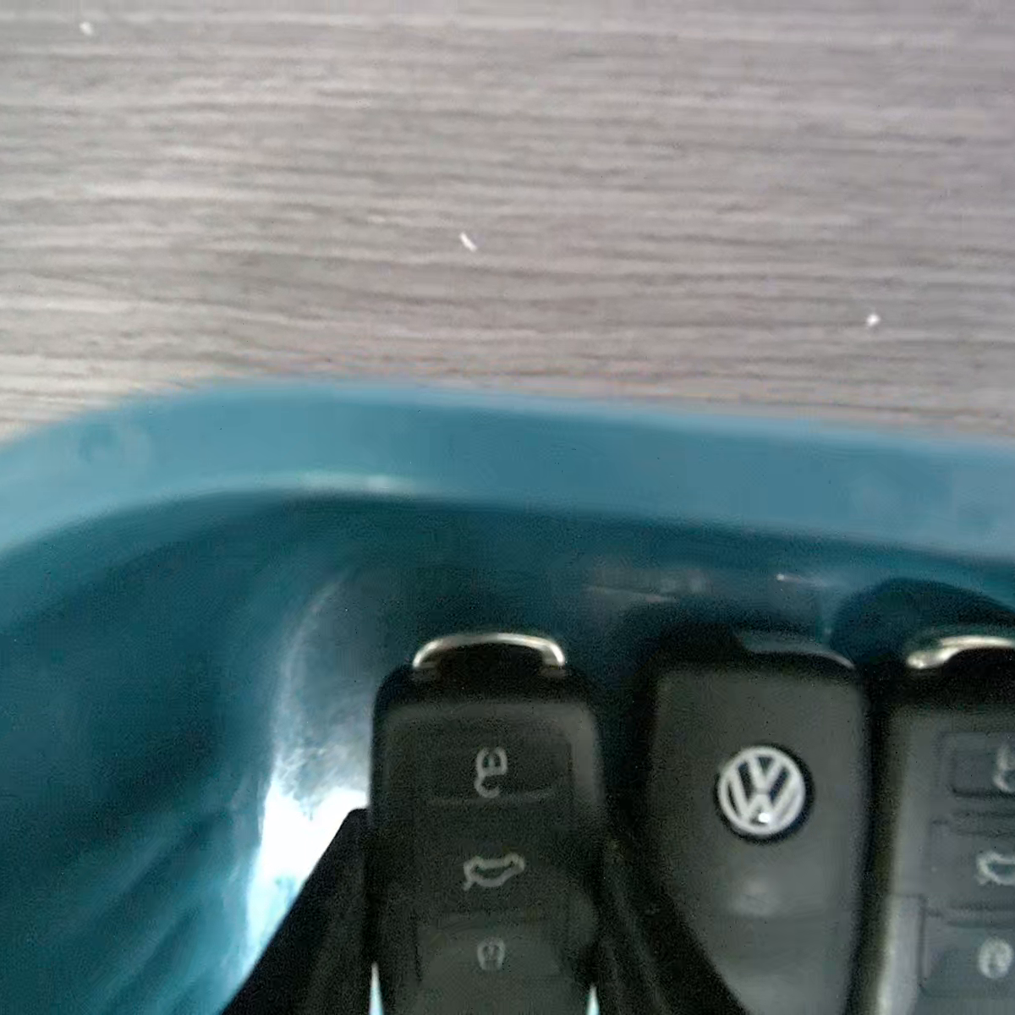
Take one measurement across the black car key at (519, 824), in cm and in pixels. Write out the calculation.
Real size ≈ 3.1 cm
Opposite edges: (371, 824), (604, 824)
Size in pixels = 604 - 371 = 233 px
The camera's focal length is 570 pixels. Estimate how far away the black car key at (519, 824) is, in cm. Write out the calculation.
Depth = focal length × real size / size in pixels = 570 × 3.1 / 233 = 7.6 cm
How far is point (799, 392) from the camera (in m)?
0.091
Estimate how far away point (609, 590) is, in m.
0.097
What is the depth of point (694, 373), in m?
0.092
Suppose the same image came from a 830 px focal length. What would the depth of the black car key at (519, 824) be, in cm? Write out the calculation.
Depth = focal length × real size / size in pixels = 830 × 3.1 / 233 = 11.0 cm
